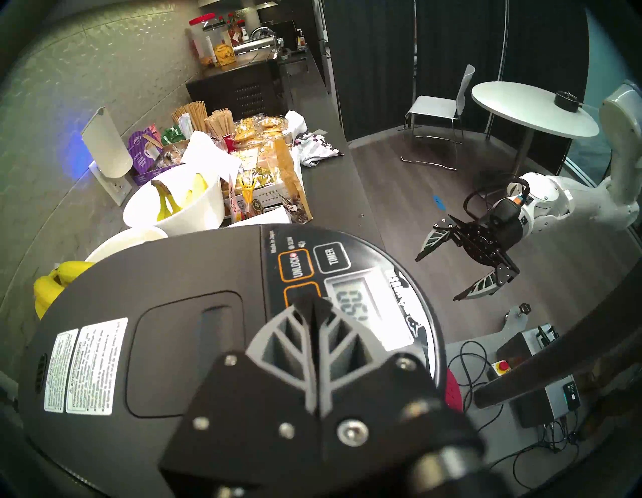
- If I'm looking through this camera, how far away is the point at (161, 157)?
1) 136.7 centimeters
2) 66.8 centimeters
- 2)
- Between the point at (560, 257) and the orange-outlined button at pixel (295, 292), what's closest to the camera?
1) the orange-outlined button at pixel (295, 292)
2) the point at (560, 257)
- 1)
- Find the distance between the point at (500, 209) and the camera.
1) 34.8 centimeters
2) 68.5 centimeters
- 1)
